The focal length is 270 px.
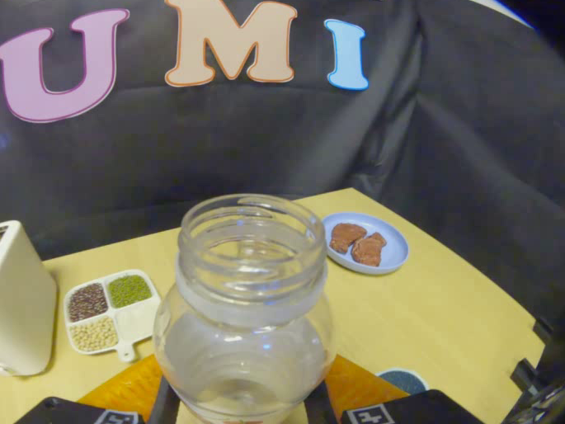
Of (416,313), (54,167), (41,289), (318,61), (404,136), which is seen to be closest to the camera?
(41,289)

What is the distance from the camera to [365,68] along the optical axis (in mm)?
754

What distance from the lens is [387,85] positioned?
82.5 centimetres

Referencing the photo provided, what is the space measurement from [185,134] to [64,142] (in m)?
0.28

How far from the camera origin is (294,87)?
0.66 meters

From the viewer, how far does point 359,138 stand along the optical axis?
0.85 m

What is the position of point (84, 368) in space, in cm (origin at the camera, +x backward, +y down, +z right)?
(-20.9, 21.6, -23.9)

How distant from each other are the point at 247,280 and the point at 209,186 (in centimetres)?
64.0

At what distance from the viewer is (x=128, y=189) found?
55.8 cm

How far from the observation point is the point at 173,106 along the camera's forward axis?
0.53m

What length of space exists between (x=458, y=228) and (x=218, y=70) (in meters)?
1.05

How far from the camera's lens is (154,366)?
9.4 centimetres

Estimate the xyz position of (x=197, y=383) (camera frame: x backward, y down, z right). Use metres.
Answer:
(-0.070, 0.066, -0.027)

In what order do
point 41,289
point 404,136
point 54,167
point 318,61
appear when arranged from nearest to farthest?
point 41,289
point 54,167
point 318,61
point 404,136

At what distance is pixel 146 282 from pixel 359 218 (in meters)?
0.47

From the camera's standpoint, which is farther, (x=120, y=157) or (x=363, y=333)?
(x=120, y=157)

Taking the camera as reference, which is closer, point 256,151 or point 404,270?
point 404,270

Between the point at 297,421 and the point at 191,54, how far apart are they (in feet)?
2.48

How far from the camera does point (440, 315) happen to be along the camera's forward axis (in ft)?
1.25

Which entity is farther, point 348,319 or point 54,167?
point 54,167

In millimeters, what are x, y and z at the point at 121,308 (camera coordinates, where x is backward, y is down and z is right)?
(-308, 153, -225)

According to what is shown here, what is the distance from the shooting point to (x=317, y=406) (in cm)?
7.5

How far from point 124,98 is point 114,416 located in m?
0.61
